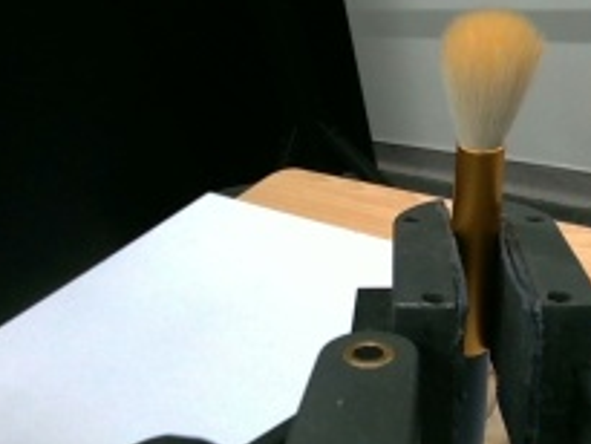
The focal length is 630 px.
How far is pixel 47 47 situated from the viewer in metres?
1.322

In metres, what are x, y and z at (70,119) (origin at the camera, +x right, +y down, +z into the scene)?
(-0.443, -0.208, 1.372)

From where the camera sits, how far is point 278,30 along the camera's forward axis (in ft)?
4.993

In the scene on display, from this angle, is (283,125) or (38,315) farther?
(283,125)

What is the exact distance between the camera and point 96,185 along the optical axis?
1.437 m

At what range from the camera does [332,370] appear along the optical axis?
2.69 inches

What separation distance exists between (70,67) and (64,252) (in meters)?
0.380

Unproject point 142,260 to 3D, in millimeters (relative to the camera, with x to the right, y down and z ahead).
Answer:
(-130, 34, 586)

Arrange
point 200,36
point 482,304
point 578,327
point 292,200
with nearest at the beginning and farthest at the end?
1. point 578,327
2. point 482,304
3. point 292,200
4. point 200,36

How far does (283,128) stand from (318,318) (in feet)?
4.454

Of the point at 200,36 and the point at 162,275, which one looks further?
the point at 200,36

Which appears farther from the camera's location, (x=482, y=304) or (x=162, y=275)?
(x=162, y=275)

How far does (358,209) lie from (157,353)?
22.5 cm

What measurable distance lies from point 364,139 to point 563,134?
0.508m

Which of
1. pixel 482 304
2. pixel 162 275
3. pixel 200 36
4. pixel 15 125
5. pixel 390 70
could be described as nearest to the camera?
pixel 482 304

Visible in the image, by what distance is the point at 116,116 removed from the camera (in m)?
1.443

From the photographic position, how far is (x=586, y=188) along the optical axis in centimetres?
150.0

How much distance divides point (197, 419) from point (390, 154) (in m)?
1.588

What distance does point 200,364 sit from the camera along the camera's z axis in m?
0.440

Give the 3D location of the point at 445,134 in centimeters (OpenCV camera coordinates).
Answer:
(42.6, -24.9, 173.1)

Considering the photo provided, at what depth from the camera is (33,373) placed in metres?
0.488

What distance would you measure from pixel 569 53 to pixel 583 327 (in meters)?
1.471

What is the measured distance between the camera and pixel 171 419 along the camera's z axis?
0.404 meters
